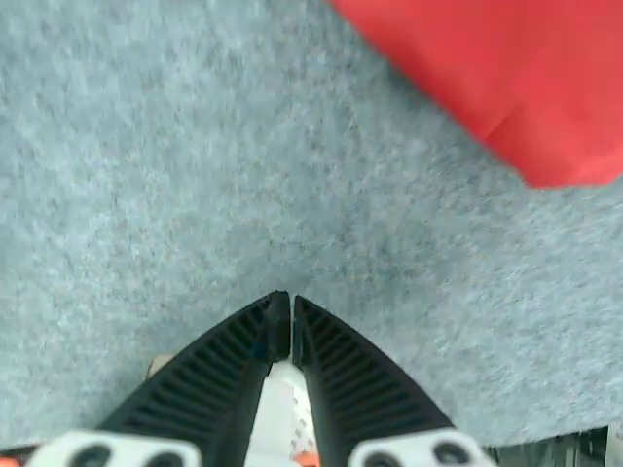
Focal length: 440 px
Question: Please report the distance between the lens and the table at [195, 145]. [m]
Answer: 0.201 metres

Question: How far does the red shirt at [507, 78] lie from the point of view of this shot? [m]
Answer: 0.159 metres

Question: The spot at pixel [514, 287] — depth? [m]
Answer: 0.228 metres

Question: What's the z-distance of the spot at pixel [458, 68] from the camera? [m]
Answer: 0.162 metres

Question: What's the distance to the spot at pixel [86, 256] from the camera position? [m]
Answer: 0.226 metres

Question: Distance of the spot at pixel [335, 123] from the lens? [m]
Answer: 0.197 metres

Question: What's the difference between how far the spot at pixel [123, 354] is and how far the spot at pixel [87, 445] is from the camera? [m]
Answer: 0.179 metres

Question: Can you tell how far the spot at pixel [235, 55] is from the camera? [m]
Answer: 0.187 metres

